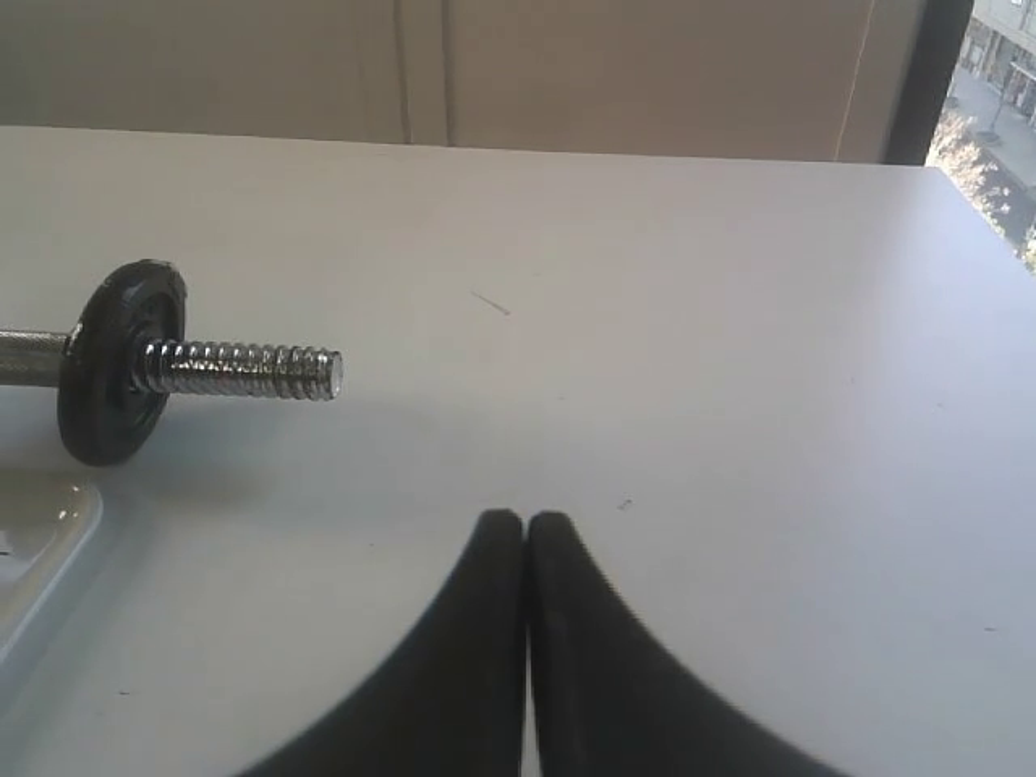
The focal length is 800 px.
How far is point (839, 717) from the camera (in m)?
0.253
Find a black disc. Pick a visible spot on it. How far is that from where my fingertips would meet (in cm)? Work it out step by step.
Where the fingertips would meet: at (527, 579), depth ≈ 12.0 cm
Black disc: at (106, 416), depth ≈ 30.6 cm
Forward = object depth - fingertip depth = 30.6 - 12.0 = 18.6 cm
Right of the fingertips ≈ -15.8 cm
Down from the fingertips ≈ -1.0 cm
Total distance = sqrt(forward^2 + right^2 + down^2) = sqrt(18.6^2 + (-15.8)^2 + (-1.0)^2) = 24.4 cm
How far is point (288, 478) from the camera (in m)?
0.335
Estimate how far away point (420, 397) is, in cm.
38.2
